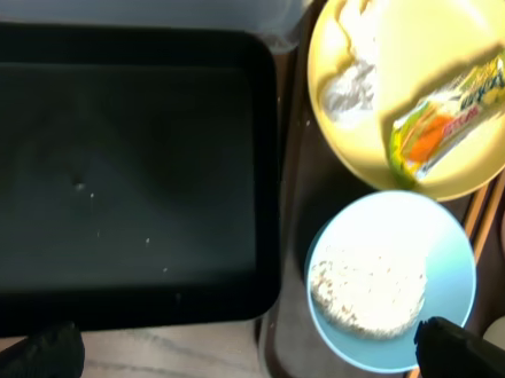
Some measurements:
To drop the snack wrapper out of the shot soonest, which way should the camera pan, right or left?
Answer:
left
Suppose the rice is moved to where the snack wrapper now sits. Which way does it go in the image, left or right?
Answer:
right
If this photo were cut into a left photo and a right photo, which one, left or right, would the rice mostly be missing from?
Answer:
left
If a banner gradually covered the image from the top down, which of the snack wrapper or the rice would be hidden first?
Answer:
the snack wrapper
